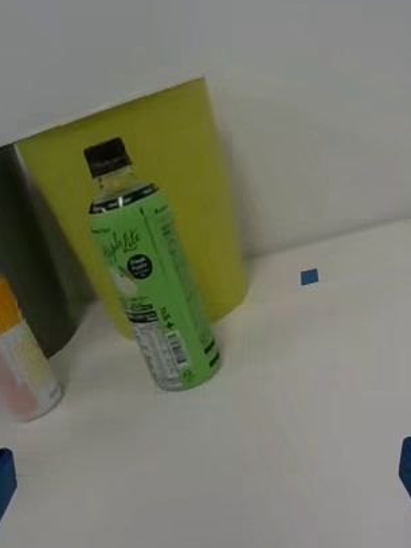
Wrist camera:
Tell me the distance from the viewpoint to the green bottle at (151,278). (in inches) 15.9 inches.
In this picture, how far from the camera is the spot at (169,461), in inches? 14.3 inches.
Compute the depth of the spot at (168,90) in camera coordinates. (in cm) 46.1 centimeters.
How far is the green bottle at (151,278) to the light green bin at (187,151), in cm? 14.5 centimeters.
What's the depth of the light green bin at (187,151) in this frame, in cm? 48.8 centimeters.
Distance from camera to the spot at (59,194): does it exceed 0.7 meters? No.
